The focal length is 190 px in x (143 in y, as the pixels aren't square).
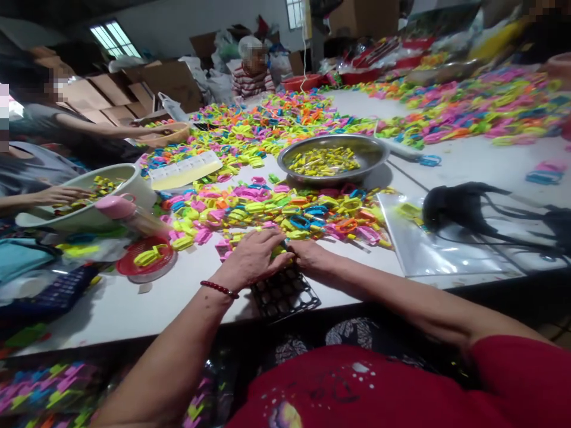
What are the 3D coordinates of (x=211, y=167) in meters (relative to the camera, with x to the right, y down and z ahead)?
(-0.315, -0.259, 0.788)

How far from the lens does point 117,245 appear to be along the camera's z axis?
0.527 m

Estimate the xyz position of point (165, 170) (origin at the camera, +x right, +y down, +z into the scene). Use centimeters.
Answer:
(-53.7, -25.9, 82.7)

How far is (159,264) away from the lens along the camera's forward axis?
0.502 m

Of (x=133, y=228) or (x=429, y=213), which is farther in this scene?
(x=133, y=228)

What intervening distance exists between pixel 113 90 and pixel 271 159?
4.544 metres

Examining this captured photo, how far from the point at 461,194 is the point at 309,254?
0.373 meters

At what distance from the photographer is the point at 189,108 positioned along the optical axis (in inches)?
99.97

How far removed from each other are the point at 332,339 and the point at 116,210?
0.632 meters

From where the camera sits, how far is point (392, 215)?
469mm

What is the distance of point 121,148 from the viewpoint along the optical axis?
1.286 m

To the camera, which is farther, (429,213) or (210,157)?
(210,157)

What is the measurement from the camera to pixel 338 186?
58.2 cm

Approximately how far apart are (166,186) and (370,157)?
827 mm

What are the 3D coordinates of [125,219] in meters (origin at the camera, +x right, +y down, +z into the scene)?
(-0.409, 0.019, 0.472)

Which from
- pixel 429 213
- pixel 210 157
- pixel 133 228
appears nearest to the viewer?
pixel 429 213

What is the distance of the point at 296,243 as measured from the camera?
412 mm

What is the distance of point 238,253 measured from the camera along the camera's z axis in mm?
314

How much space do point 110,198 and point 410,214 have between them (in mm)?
747

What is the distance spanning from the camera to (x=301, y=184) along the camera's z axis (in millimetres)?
626

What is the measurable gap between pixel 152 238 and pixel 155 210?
0.496 feet

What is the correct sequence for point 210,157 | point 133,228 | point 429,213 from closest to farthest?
point 429,213 < point 133,228 < point 210,157

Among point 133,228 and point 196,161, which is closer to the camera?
point 133,228
